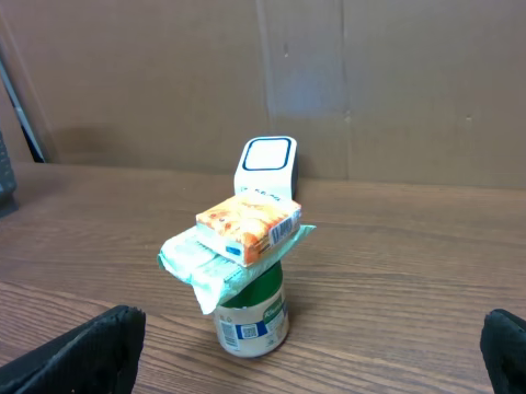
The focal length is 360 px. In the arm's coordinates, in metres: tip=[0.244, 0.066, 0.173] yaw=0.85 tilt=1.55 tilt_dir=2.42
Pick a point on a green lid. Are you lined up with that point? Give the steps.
Green lid: at (264, 286)
Going straight down, the gripper lands: below the image
Error right in the image ≈ -0.049 m
Error up in the image ≈ 0.157 m
Image right, in the arm's axes = (cos(yaw), sin(yaw)) = (cos(0.85), sin(0.85)) = (0.660, 0.751)
Image up, in the arm's axes = (-sin(yaw), cos(yaw)) = (-0.751, 0.660)
Move = error right × image right + error up × image up = -0.049 × (0.660, 0.751) + 0.157 × (-0.751, 0.660) = (-0.150, 0.067) m
Goal = tip + move = (0.244, 0.066) + (-0.150, 0.067) = (0.094, 0.133) m
Distance to move = √((-0.150)² + 0.067²) = 0.164 m
Lined up (within 0.02 m)? 0.164 ≥ 0.02, so no
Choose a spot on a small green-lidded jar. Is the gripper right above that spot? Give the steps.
Small green-lidded jar: at (252, 324)
Going straight down, the gripper lands: below the image
Error right in the image ≈ -0.062 m
Error up in the image ≈ 0.146 m
Image right, in the arm's axes = (cos(yaw), sin(yaw)) = (cos(0.85), sin(0.85)) = (0.660, 0.751)
Image up, in the arm's axes = (-sin(yaw), cos(yaw)) = (-0.751, 0.660)
Move = error right × image right + error up × image up = -0.062 × (0.660, 0.751) + 0.146 × (-0.751, 0.660) = (-0.151, 0.050) m
Goal = tip + move = (0.244, 0.066) + (-0.151, 0.050) = (0.093, 0.116) m
Distance to move = √((-0.151)² + 0.050²) = 0.159 m
Lined up (within 0.02 m)? 0.159 ≥ 0.02, so no
